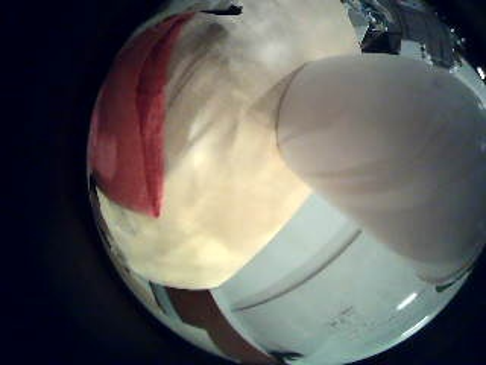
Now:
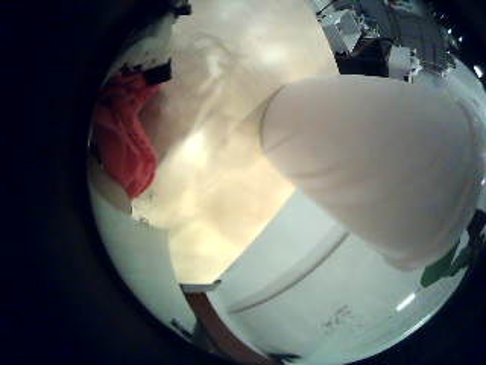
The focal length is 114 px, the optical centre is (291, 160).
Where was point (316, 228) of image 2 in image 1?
[325, 228]
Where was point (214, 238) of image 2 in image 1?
[220, 248]
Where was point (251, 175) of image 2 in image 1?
[262, 179]
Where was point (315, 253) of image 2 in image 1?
[323, 253]
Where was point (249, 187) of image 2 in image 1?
[260, 193]
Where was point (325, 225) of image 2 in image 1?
[337, 226]
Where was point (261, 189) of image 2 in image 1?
[274, 194]
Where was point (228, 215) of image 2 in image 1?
[235, 225]
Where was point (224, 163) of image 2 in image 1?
[227, 165]
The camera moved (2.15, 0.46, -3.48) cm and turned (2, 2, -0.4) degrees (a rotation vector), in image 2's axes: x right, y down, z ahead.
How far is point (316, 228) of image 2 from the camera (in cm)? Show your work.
In image 1: (325, 228)
Lens distortion: too large to triangulate
Estimated depth ~ 57.5 cm
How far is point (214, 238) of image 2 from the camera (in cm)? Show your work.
In image 1: (220, 248)
Lens distortion: too large to triangulate
Estimated depth ~ 17.0 cm
